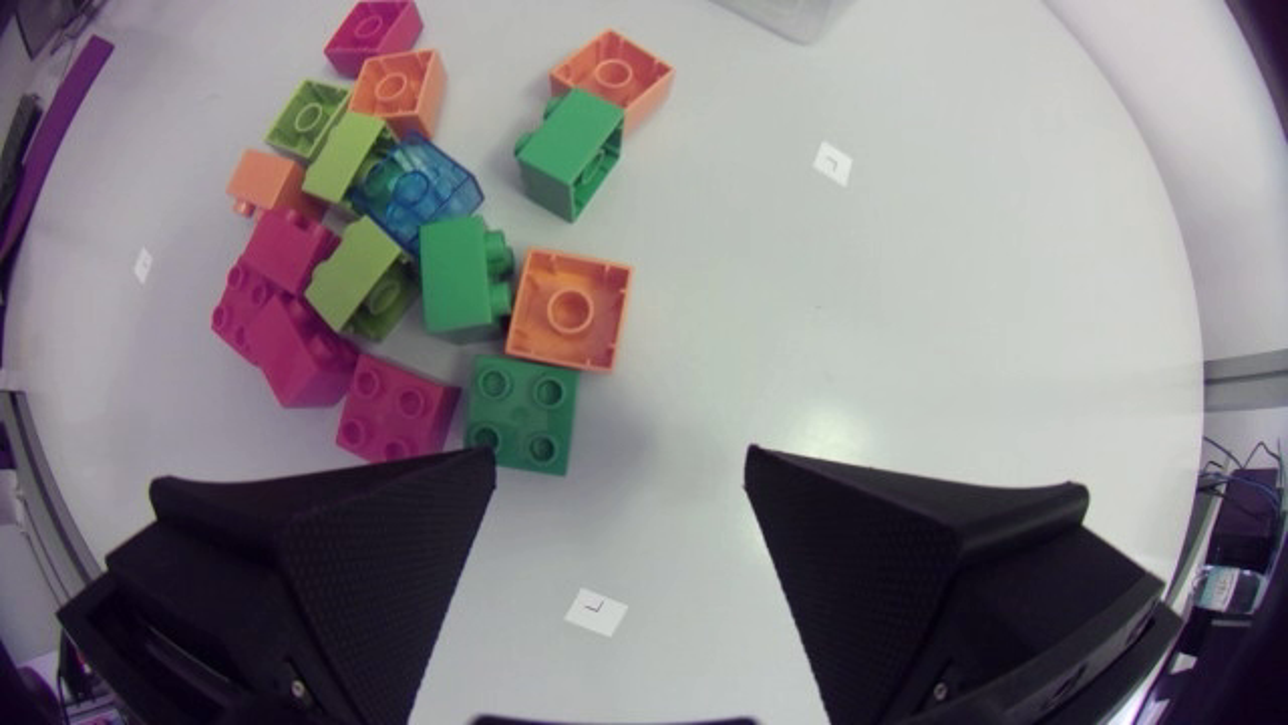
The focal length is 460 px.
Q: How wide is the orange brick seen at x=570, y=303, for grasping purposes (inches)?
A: 1.2 inches
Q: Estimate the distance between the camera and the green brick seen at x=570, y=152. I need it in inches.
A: 4.9 inches
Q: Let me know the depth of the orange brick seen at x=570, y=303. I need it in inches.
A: 5.2 inches
